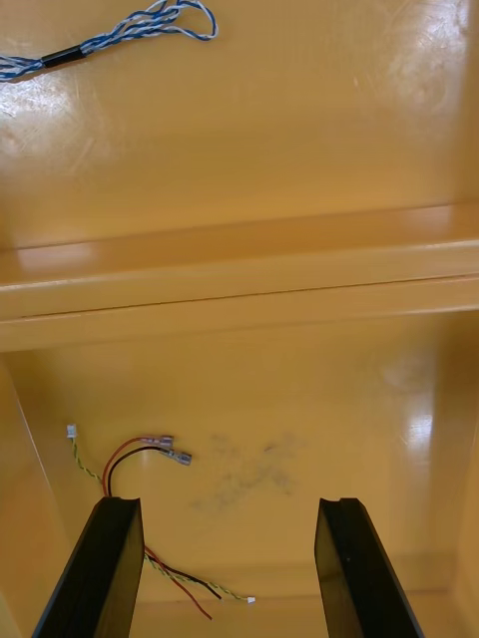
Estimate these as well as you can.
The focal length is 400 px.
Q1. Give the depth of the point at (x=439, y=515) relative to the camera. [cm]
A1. Roughly 28.8 centimeters from the viewpoint.

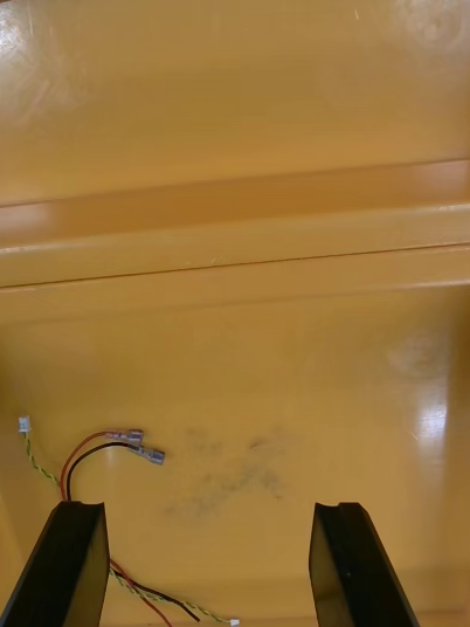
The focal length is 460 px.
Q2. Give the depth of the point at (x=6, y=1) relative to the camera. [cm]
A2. Roughly 17.6 centimeters from the viewpoint.

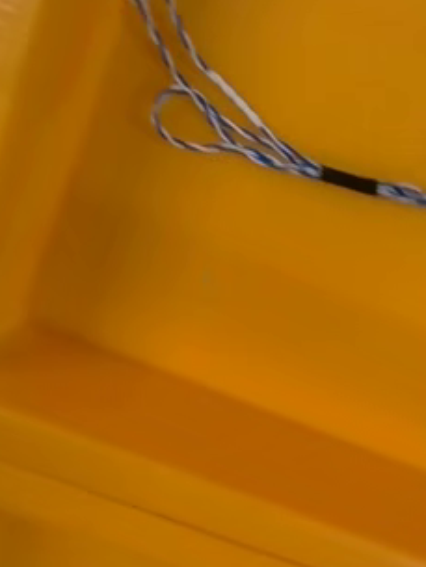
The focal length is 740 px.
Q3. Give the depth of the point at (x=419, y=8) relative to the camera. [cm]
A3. Roughly 23.7 centimeters from the viewpoint.

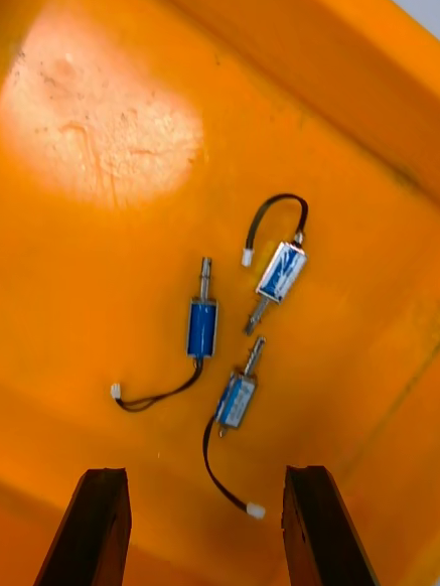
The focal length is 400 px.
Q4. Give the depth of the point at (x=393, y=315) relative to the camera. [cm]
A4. Roughly 23.2 centimeters from the viewpoint.

